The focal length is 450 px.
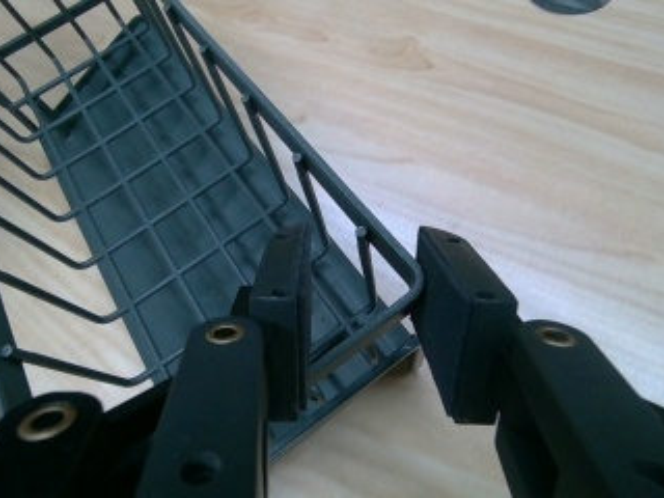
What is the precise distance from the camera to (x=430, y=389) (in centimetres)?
18.3

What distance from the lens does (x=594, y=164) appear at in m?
0.21

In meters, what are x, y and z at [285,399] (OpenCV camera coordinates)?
(-0.008, 0.026, 0.078)

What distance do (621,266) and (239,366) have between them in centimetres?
18.9

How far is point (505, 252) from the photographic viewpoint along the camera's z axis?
0.20m

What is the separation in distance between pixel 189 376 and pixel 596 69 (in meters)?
0.26

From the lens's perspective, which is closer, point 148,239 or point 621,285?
point 621,285

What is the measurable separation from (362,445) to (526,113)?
181 mm

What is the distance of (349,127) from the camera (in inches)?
9.63

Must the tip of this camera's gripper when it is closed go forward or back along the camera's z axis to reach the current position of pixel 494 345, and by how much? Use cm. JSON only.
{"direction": "back", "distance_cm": 3.7}

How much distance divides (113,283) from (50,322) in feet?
0.12

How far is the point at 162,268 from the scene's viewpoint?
210 millimetres

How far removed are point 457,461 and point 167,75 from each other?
233 mm

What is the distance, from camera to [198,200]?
219 mm

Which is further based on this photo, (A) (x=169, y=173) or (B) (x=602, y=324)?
(A) (x=169, y=173)

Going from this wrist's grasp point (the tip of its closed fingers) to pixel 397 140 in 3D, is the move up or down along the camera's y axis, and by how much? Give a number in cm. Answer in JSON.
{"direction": "up", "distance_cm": 6.4}

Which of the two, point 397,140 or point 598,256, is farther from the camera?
point 397,140

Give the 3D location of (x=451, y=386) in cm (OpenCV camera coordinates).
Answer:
(2.1, 2.4, 8.0)

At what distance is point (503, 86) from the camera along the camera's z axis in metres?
0.24

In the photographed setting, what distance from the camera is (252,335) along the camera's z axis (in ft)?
0.23

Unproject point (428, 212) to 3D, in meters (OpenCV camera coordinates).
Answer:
(0.046, -0.017, 0.217)

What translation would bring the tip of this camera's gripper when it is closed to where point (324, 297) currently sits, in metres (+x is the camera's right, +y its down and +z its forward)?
(-0.011, 0.014, 0.076)

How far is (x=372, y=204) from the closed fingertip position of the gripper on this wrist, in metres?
0.11

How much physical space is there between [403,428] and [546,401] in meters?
0.13

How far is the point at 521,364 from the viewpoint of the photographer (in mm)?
69
